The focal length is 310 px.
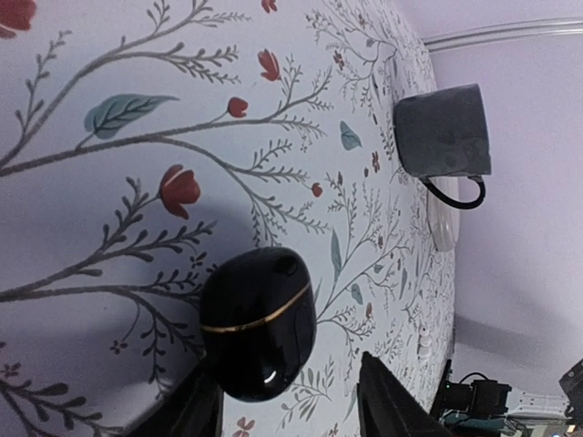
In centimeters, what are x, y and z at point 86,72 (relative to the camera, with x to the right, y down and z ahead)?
(-5.4, -3.8, 6.6)

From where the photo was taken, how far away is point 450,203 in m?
0.29

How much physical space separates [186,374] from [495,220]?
0.74 metres

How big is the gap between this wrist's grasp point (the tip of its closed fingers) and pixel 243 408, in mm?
34

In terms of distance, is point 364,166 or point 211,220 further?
point 364,166

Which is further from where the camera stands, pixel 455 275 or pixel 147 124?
pixel 455 275

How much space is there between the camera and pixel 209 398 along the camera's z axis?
8.2 cm

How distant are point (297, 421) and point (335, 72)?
203 mm

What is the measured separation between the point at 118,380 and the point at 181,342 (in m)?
0.02

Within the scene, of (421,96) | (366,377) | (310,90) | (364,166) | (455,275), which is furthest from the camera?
(455,275)

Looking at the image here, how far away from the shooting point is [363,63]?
0.23 meters

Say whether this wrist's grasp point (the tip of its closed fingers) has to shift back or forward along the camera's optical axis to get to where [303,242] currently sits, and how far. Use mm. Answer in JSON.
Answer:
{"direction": "forward", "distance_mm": 51}

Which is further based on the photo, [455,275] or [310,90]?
[455,275]

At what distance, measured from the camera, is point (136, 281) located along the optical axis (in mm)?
78

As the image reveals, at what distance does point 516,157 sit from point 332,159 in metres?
0.63

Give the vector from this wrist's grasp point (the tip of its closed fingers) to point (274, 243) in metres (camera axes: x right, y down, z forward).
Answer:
(-0.006, -0.040, 0.034)

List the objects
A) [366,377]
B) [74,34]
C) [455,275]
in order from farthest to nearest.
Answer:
1. [455,275]
2. [366,377]
3. [74,34]

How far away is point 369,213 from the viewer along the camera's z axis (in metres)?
0.21

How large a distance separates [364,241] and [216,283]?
0.468 ft

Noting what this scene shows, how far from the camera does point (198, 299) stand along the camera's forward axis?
0.10 meters

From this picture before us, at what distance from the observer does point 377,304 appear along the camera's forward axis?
0.22 metres

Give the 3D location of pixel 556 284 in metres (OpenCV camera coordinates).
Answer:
(0.649, 0.170, 0.547)

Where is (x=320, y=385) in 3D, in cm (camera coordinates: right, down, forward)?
(1.7, 9.4, 15.3)

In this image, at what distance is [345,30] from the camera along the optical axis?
0.665 feet

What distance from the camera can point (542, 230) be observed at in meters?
0.55

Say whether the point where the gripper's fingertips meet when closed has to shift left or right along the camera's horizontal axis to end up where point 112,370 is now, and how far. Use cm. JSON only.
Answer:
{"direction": "left", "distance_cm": 4.9}

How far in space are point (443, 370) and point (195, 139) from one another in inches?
27.74
